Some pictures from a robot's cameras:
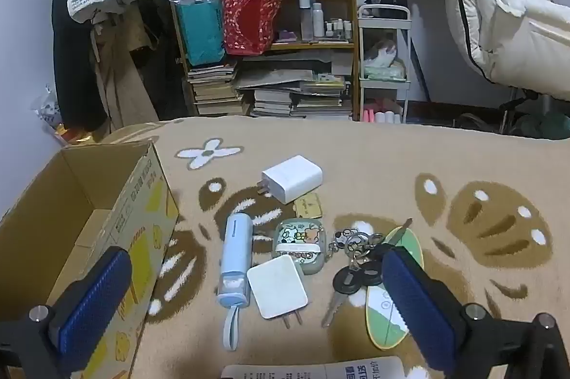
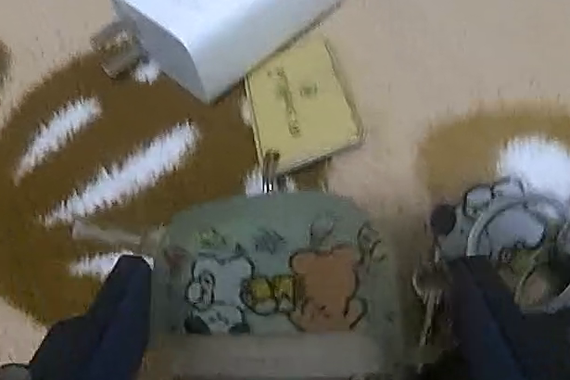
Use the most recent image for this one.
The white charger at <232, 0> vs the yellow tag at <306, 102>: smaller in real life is the yellow tag.
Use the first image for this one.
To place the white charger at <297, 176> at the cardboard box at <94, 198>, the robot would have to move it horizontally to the left in the image.
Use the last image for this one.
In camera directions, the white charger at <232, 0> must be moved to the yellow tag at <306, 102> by 2.2 cm right, 3.0 cm down and 0.2 cm forward.
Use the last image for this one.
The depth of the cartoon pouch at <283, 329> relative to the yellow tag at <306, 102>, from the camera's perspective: closer.
